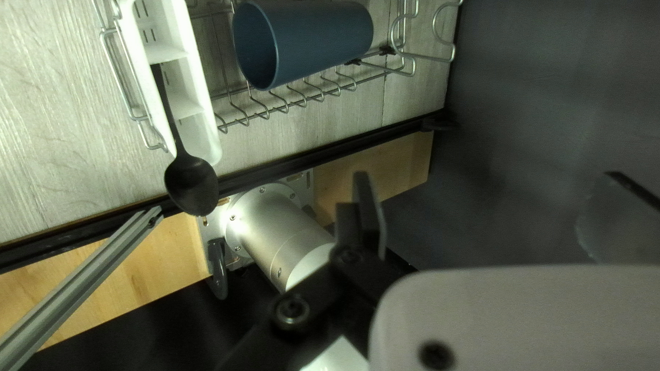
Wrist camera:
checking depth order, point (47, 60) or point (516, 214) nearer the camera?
point (47, 60)

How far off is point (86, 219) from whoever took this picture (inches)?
16.5

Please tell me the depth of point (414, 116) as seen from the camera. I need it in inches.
26.3

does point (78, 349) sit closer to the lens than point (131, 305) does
Nope.

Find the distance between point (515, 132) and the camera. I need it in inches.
25.3

